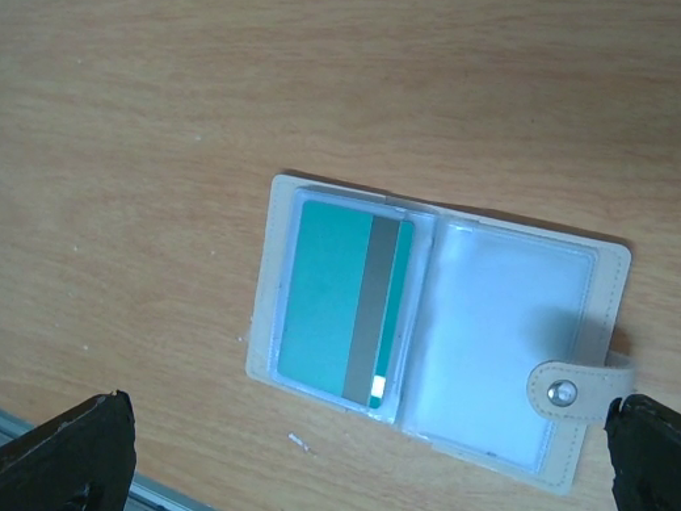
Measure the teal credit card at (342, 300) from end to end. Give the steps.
Physical size ≈ 8.5 cm
Opposite edges: (327, 391), (359, 210)
Size in pixels = √((359 - 327)² + (391 - 210)²) = 184 px
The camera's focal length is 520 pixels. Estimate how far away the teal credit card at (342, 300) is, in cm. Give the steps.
Distance = focal length × physical size / size in pixels = 520 × 8.5 / 184 = 24.0 cm
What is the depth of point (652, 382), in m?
0.194
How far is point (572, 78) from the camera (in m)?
0.198
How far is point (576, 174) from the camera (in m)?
0.199
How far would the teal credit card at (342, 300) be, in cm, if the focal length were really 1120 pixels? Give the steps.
Distance = focal length × physical size / size in pixels = 1120 × 8.5 / 184 = 51.7 cm
